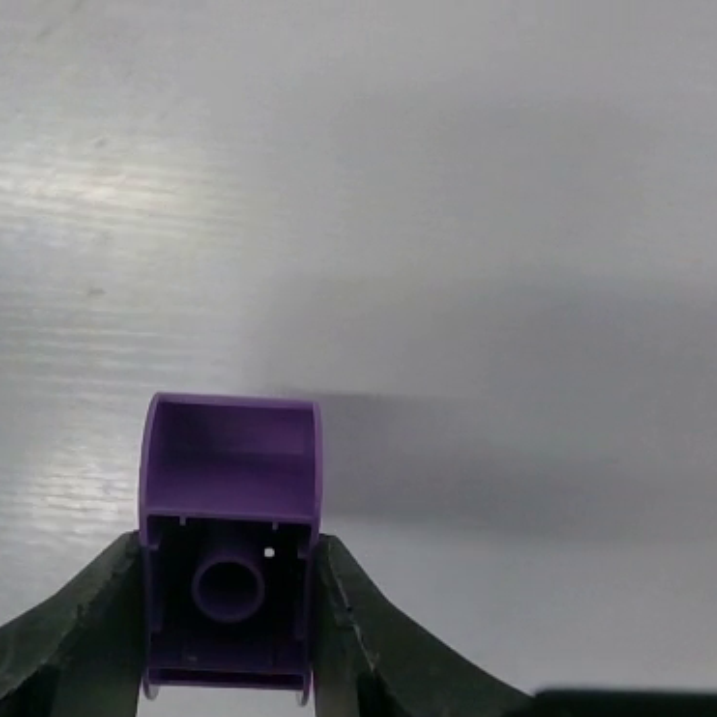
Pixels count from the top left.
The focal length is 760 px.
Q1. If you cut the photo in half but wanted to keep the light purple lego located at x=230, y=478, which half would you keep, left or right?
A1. left

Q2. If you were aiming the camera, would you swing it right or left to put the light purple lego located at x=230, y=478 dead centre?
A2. left

